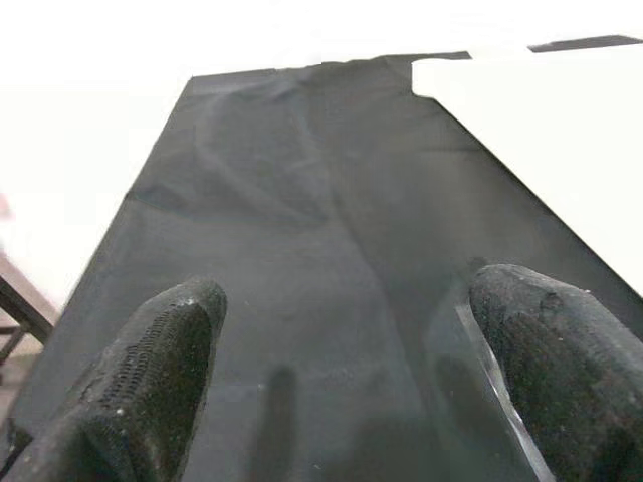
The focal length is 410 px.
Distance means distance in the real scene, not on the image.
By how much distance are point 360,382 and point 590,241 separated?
0.557 ft

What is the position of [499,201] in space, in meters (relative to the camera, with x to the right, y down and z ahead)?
(0.129, -0.030, 0.300)

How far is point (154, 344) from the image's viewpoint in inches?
2.81

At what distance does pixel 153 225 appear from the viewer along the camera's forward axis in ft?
0.995

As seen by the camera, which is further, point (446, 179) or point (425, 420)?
point (446, 179)

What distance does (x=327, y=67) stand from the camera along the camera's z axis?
1.935 ft

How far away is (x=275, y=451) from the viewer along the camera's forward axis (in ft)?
0.590

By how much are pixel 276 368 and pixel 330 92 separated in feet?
1.299

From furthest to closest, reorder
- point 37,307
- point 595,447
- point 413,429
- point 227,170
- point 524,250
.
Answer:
point 37,307 > point 227,170 > point 524,250 > point 413,429 > point 595,447

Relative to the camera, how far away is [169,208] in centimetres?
32.1

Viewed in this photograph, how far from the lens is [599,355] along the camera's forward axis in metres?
0.064

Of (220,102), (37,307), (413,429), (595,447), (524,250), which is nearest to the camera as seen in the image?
(595,447)

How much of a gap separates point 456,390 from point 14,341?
0.913 meters

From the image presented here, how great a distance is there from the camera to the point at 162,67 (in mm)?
615

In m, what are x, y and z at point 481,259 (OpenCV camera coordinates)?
(0.098, 0.011, 0.255)

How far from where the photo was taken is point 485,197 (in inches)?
12.00

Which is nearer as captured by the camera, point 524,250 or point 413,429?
point 413,429

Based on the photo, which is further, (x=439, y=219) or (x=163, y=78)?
(x=163, y=78)

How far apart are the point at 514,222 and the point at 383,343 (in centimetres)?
13.6

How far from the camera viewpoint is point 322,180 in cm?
34.7

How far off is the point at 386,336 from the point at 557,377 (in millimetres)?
151

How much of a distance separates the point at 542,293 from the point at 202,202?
287mm

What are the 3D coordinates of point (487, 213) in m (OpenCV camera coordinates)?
(0.116, -0.021, 0.290)
